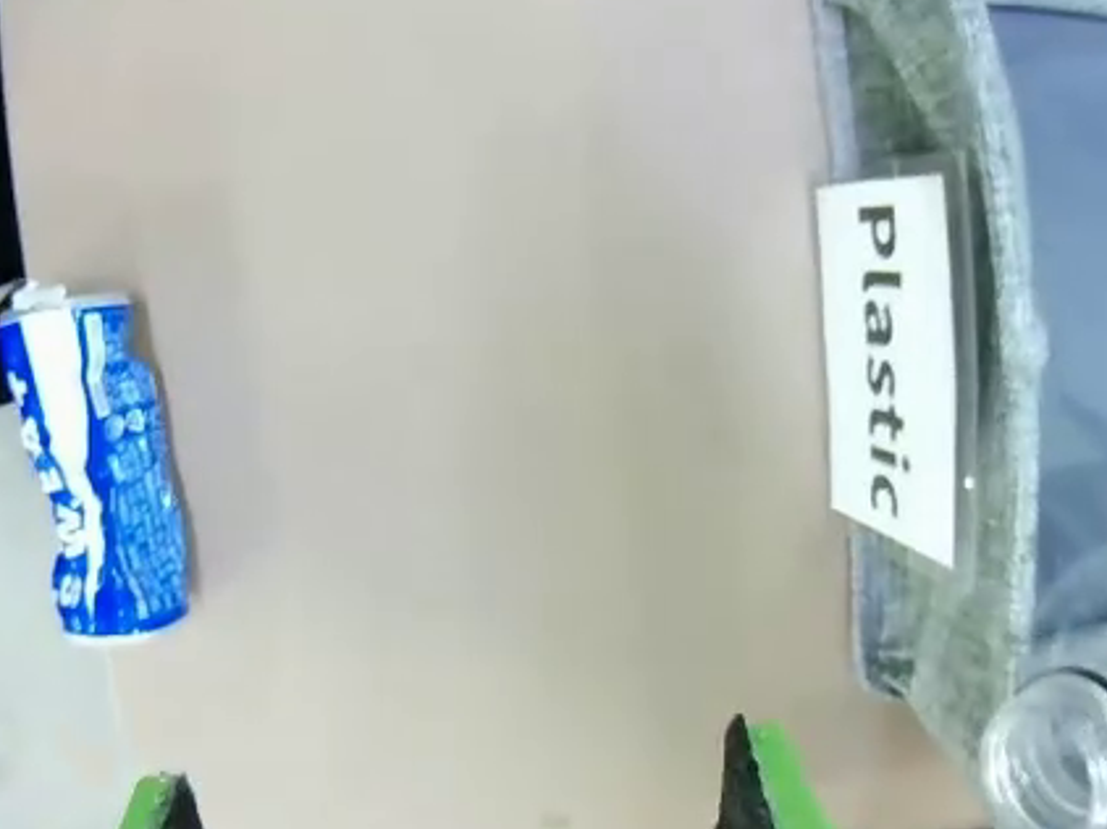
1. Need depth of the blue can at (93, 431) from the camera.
0.32 m
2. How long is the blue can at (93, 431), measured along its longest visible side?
0.13 m
